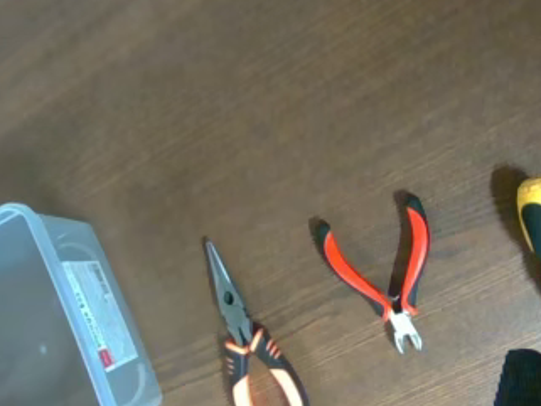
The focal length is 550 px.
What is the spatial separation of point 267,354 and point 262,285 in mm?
51

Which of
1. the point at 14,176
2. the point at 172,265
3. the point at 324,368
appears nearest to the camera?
the point at 324,368

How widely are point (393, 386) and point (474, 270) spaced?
101mm

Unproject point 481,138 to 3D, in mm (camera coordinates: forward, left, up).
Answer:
(400, -150, 46)

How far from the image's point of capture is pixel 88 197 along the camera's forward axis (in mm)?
460

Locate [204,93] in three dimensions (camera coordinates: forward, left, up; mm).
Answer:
(445, 54, 90)

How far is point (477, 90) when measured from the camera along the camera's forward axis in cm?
40.3

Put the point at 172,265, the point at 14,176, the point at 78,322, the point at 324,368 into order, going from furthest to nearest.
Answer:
the point at 14,176, the point at 172,265, the point at 324,368, the point at 78,322

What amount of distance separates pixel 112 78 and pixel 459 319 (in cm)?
33.6

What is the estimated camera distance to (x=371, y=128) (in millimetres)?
416

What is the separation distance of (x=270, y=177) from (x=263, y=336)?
0.395 ft

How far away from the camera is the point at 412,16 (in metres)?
0.415

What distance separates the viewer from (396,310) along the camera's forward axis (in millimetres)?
398

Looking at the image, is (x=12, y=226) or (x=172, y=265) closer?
(x=12, y=226)

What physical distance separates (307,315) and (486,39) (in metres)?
0.242

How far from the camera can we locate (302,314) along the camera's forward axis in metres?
0.419

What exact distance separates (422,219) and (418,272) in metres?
0.037

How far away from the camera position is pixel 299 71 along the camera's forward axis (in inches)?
16.91

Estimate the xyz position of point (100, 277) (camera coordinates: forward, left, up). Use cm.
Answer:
(40.4, 12.7, -5.5)

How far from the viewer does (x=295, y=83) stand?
1.409ft

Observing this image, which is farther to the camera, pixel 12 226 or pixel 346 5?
pixel 346 5

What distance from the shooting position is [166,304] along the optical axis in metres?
0.440

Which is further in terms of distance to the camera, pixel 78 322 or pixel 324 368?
pixel 324 368
